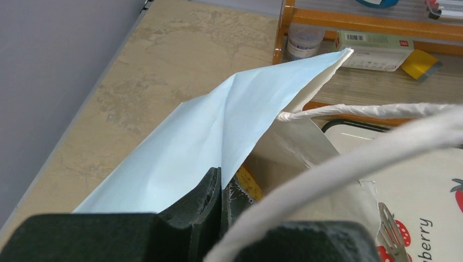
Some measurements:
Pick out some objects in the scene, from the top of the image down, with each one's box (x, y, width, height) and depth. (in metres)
wooden rack: [272, 0, 191, 126], 0.265 m
clear plastic container: [287, 23, 38, 37], 0.381 m
green white box: [334, 31, 80, 41], 0.376 m
yellow sponge: [401, 50, 41, 32], 0.395 m
white strawberry tray: [325, 122, 138, 140], 0.342 m
silver fork: [378, 203, 32, 59], 0.320 m

